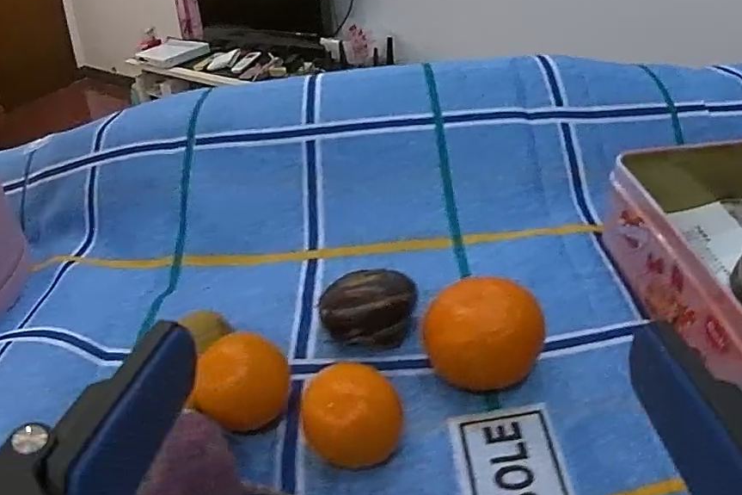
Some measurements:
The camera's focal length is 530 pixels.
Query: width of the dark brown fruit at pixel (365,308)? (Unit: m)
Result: 0.039
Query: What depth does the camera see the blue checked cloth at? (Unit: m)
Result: 0.303
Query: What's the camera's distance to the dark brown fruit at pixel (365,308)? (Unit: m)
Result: 0.203
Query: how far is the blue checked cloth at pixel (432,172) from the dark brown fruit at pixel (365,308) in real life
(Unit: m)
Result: 0.117
